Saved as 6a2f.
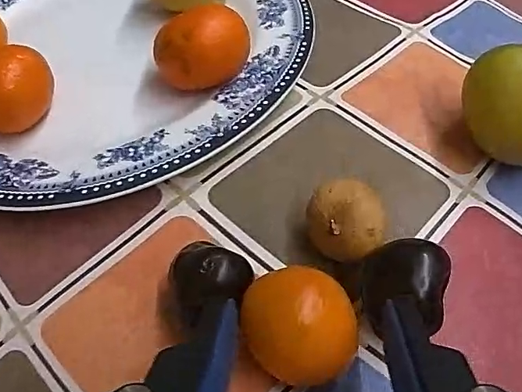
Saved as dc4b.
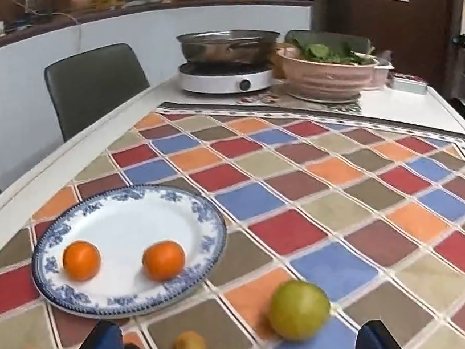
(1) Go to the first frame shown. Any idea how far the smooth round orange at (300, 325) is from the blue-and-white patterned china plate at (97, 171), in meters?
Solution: 0.096 metres
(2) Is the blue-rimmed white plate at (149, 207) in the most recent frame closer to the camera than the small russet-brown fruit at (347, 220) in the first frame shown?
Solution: no
